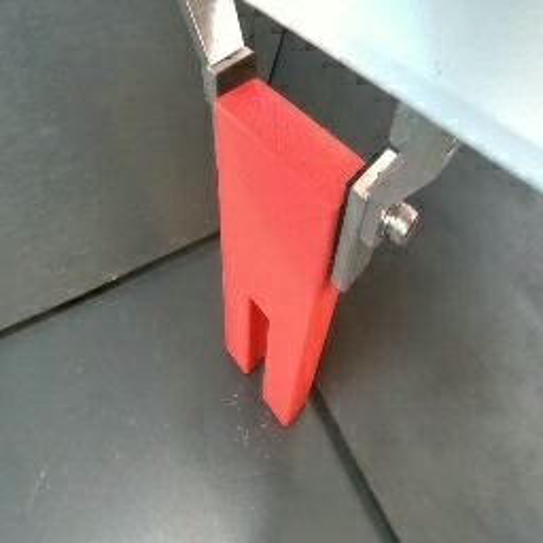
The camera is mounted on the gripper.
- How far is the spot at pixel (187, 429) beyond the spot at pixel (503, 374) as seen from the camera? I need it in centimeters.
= 4.9
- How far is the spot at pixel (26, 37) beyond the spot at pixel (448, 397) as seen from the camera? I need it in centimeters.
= 4.3
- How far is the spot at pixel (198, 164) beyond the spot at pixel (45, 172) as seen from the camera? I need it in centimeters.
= 4.5
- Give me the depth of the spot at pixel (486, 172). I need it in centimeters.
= 19.1
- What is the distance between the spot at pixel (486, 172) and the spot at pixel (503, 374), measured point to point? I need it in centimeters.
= 8.6
